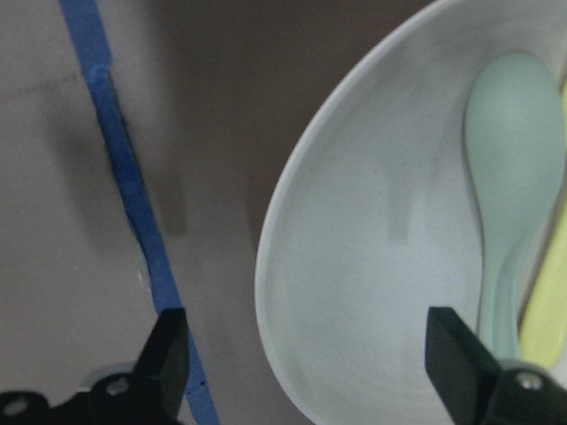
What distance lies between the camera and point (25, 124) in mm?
149

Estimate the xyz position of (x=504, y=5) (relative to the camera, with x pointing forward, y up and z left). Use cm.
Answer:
(16.3, 6.8, -7.3)

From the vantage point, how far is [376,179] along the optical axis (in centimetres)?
18.2

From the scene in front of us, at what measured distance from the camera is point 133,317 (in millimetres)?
186

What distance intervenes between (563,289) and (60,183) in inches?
7.79

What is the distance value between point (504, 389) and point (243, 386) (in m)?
0.132

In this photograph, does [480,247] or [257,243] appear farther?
[480,247]

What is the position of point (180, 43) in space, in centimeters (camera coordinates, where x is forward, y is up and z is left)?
(14.8, 5.2, 3.2)

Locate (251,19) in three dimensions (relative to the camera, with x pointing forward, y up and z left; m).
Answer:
(0.150, 0.059, 0.010)

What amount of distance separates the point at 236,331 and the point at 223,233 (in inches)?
1.79

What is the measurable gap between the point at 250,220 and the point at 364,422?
100 millimetres

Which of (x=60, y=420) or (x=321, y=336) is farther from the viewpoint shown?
(x=321, y=336)

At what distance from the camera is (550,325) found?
0.695ft

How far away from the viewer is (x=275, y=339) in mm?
177

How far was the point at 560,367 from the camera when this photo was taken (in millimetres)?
230

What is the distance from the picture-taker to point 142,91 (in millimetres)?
152

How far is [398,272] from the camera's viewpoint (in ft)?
0.662

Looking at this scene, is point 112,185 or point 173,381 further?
point 112,185

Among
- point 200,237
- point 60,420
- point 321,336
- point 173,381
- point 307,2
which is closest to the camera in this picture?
point 60,420

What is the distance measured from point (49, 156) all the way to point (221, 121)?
5.6cm

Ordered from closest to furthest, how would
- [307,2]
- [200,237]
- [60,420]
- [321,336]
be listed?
[60,420], [307,2], [200,237], [321,336]

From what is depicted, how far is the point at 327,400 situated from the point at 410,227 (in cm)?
7.6

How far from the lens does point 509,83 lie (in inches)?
6.66
